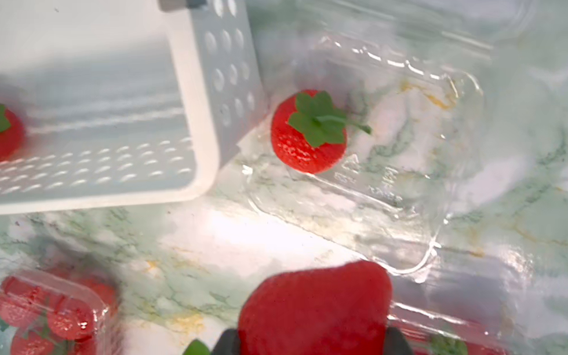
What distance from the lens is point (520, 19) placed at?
17.1 centimetres

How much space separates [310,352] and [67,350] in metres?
0.274

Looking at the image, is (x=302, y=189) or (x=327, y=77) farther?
(x=302, y=189)

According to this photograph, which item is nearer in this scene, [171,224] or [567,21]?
[567,21]

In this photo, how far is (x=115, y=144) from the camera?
24.2 centimetres

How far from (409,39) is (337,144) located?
61 millimetres

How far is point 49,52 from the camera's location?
0.817ft

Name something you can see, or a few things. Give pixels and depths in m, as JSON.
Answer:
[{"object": "single strawberry", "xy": [307, 132], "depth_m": 0.183}, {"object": "open container", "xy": [395, 175], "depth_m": 0.211}]

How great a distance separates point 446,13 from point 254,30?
9.8cm

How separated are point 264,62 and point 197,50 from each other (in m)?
0.079

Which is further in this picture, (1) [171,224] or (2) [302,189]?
(1) [171,224]

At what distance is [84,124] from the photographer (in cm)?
26.0

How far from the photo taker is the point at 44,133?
272 millimetres

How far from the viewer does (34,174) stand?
22.7 centimetres

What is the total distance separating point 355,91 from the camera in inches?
7.98

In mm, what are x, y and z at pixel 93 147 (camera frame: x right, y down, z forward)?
(-118, -19, 244)

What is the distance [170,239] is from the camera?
0.270 metres

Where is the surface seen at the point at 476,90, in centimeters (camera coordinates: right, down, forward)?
(9.5, -4.0, 18.6)
